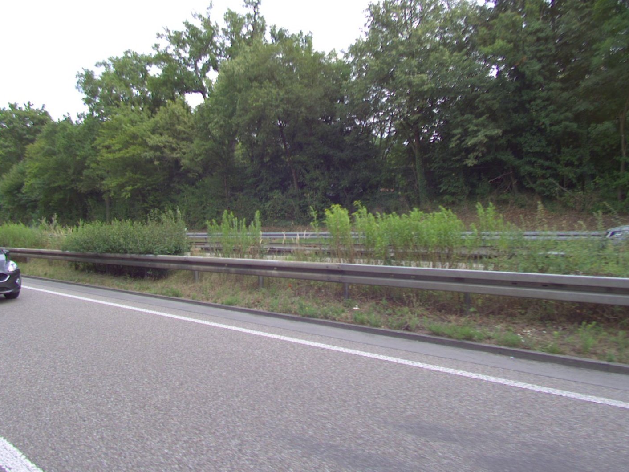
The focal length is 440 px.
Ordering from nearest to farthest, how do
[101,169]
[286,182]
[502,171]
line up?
[502,171] < [286,182] < [101,169]

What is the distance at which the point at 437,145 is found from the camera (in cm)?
2598

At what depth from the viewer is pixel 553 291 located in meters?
5.61

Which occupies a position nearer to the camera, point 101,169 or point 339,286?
point 339,286

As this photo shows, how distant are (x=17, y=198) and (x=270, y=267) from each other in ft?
214

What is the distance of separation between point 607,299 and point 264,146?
25.7 m

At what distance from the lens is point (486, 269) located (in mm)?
6471

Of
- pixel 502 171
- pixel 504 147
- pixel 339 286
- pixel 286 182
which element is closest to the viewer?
pixel 339 286

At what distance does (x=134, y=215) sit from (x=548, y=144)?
111ft

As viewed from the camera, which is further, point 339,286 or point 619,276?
point 339,286

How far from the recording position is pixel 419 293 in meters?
7.37

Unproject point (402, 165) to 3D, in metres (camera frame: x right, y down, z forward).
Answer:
(5.77, -4.58, 30.20)

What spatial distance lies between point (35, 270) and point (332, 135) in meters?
19.0

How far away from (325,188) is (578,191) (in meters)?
13.6

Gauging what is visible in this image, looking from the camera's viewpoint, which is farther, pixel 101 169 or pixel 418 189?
pixel 101 169

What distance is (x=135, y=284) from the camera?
1059cm

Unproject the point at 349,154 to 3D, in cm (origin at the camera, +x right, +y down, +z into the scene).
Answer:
(214, -499, 2830)

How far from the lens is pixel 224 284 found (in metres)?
9.46

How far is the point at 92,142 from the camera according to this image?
45010mm

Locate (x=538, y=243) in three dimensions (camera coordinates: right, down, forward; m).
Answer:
(3.55, 0.12, 7.54)

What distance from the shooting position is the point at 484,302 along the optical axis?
263 inches

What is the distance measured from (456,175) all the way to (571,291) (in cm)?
2070

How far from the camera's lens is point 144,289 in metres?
9.96
